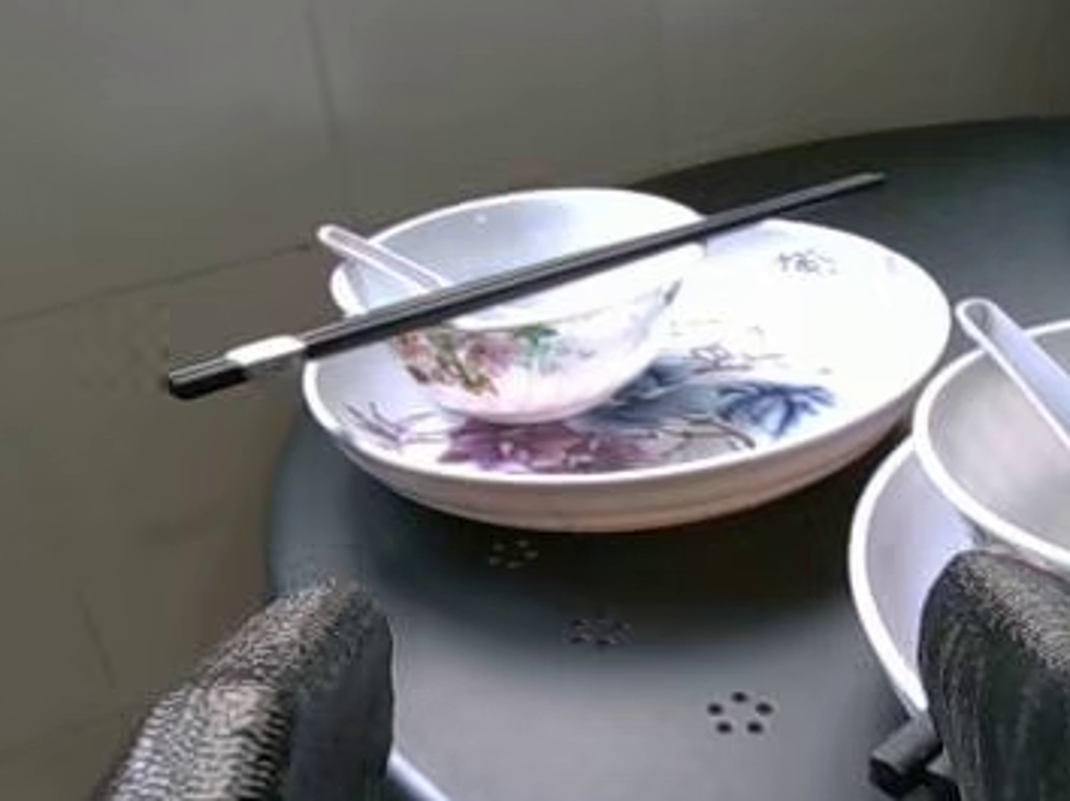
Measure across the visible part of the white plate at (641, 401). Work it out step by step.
Real size ~ 19.2 cm
Opposite edges: (382, 482), (947, 306)
Size in pixels = sqrt((947 - 382)**2 + (482 - 306)**2) = 592 px
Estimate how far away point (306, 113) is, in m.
0.601
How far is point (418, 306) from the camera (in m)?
0.383
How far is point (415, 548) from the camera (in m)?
0.386
